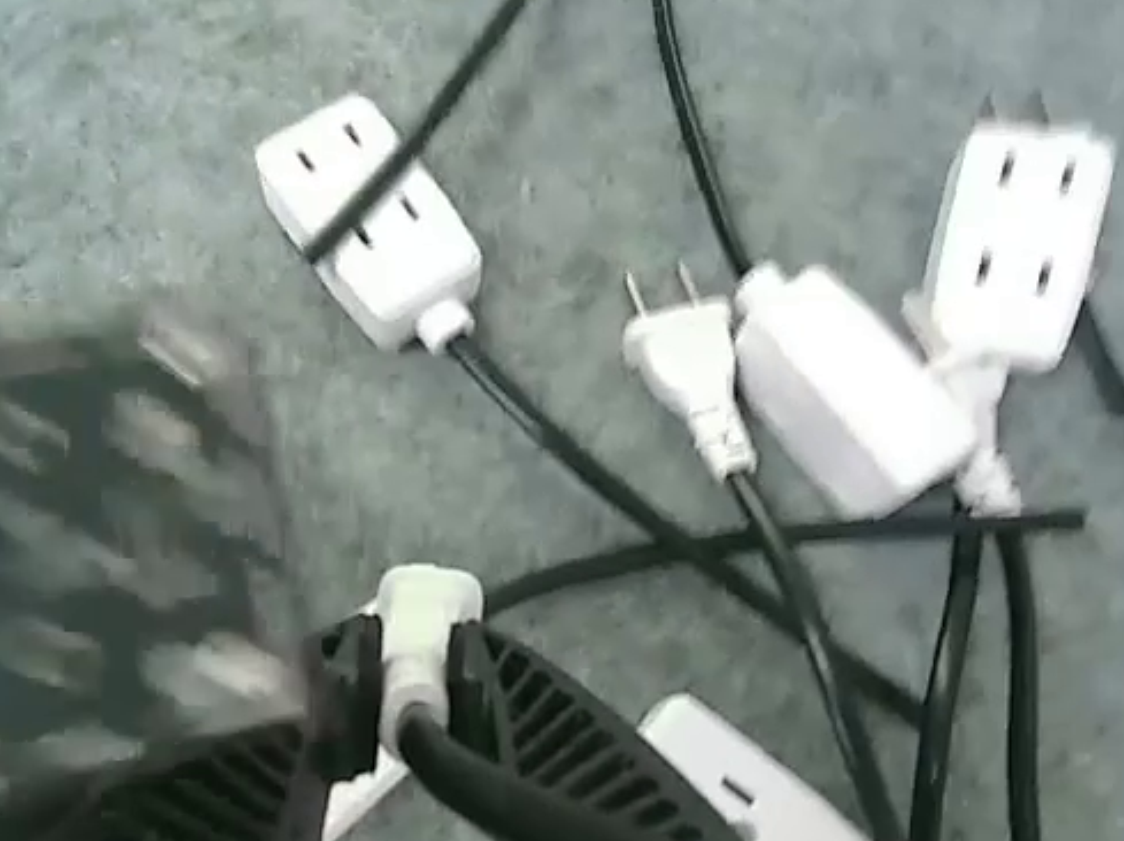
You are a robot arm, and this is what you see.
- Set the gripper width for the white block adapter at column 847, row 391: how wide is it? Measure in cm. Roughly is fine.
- 3 centimeters
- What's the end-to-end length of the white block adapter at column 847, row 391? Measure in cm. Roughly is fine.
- 6 centimeters
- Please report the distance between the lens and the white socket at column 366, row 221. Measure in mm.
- 214 millimeters
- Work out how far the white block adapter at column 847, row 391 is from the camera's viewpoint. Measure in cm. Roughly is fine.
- 21 centimeters
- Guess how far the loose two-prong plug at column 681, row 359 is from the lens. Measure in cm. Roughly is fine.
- 22 centimeters
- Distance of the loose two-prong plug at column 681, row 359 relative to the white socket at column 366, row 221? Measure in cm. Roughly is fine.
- 7 centimeters
